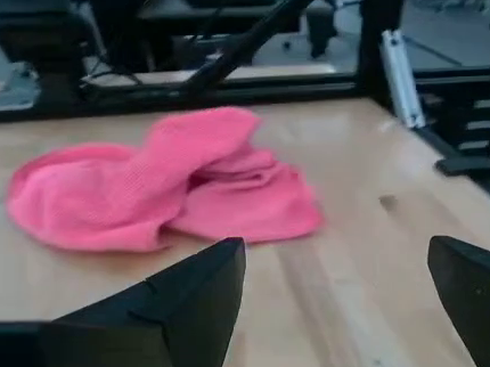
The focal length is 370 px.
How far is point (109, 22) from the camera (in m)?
0.60
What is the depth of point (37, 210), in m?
0.28
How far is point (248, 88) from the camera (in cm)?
45.4
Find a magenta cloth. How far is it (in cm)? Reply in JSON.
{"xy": [99, 195], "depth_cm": 27.1}
